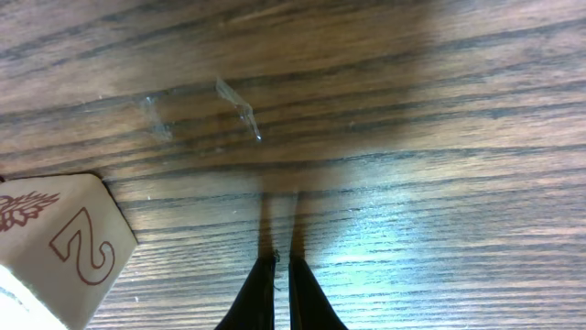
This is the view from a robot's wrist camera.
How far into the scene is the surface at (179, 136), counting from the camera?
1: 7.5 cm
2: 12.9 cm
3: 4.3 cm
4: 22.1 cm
1: 7.5 cm
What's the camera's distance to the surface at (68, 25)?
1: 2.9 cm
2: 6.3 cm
2: 6.3 cm
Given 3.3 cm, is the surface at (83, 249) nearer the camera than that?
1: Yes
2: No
2: No
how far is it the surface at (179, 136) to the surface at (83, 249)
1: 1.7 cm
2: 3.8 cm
2: 3.8 cm
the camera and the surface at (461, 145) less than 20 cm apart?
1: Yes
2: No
1: Yes
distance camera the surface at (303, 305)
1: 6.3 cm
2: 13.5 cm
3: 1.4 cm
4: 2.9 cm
1: 6.3 cm
